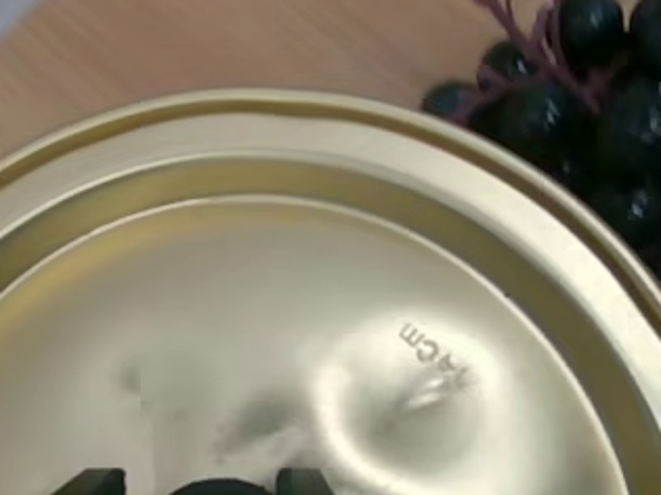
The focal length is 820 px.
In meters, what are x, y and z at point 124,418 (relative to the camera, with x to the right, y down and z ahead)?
(-0.035, 0.029, 0.135)

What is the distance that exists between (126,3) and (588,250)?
22.9 cm

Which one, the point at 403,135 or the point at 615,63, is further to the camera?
the point at 615,63

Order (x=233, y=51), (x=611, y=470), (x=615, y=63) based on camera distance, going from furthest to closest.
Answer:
(x=233, y=51) > (x=615, y=63) > (x=611, y=470)

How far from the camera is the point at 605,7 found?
0.749 feet

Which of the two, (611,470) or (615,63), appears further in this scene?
(615,63)

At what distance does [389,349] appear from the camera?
137 millimetres

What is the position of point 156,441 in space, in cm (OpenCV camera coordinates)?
(-2.9, 3.3, 13.4)

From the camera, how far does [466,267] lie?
14.0 cm

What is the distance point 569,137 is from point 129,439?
143mm

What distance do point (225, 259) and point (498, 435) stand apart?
2.14 inches

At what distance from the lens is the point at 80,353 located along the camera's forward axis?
13.8cm

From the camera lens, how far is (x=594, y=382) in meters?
0.13

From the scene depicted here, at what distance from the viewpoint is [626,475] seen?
13.0 cm

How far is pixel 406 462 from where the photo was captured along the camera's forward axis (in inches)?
5.18

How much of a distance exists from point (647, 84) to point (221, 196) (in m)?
0.12

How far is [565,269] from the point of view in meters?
0.13

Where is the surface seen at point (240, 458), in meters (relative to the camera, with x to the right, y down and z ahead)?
(-0.015, 0.035, 0.132)

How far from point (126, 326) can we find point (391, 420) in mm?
48

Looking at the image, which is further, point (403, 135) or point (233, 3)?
point (233, 3)

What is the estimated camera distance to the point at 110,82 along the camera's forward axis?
0.30 metres

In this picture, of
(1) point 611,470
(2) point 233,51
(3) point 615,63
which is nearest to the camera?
(1) point 611,470
